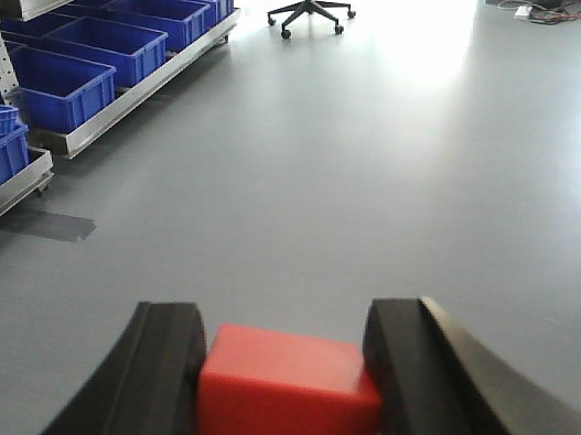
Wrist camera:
The spot at (52, 57) is at a depth of 2.35 meters.
In this photo, of the spot at (276, 402) and the spot at (578, 123), the one closer to the camera is the spot at (276, 402).
In camera coordinates, the cube seen at (287, 400) has a depth of 0.10 meters.
In this photo, of the spot at (98, 296) and the spot at (436, 55), the one closer to the camera is the spot at (98, 296).
Relative to the camera, the spot at (182, 57) sits at a depth of 2.86 meters.
